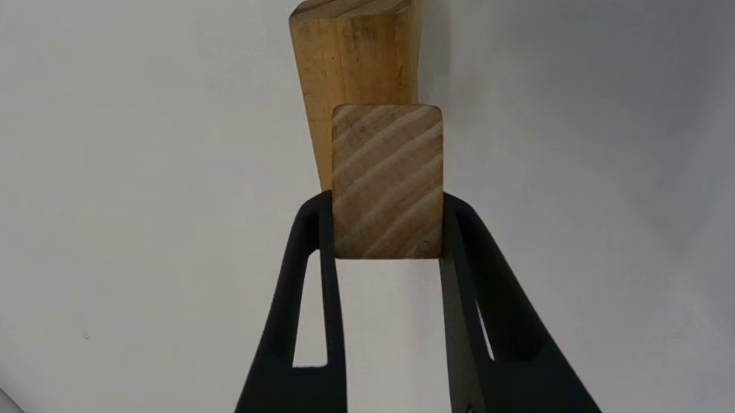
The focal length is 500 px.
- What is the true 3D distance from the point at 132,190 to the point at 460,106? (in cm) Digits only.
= 16.0
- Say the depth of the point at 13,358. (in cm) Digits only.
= 39.9
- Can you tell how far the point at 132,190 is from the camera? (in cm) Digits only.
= 23.8
